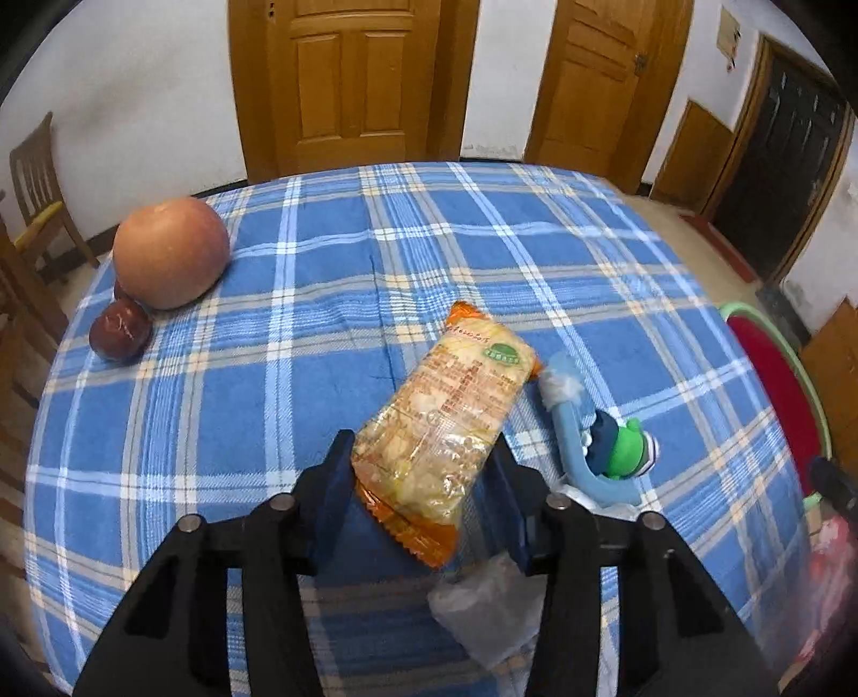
Should a planner that only sees the right half of the picture be able to grasp the large round orange-brown fruit located at (171, 247)?
no
If the arm must approach the large round orange-brown fruit located at (171, 247) from the side without crossing over the orange snack packet located at (418, 455) in the image, should it come from the left or right?
left
